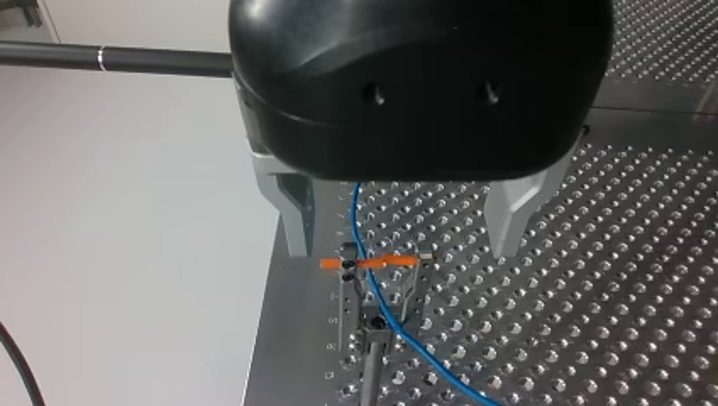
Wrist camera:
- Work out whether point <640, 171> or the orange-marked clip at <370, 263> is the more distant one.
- point <640, 171>
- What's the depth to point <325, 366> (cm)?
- ~32.3 cm
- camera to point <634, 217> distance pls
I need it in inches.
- ~17.0 in
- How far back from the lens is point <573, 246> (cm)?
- ~41.0 cm
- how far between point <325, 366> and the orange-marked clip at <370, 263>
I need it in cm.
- ~16.9 cm
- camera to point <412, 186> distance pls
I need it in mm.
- ~443 mm
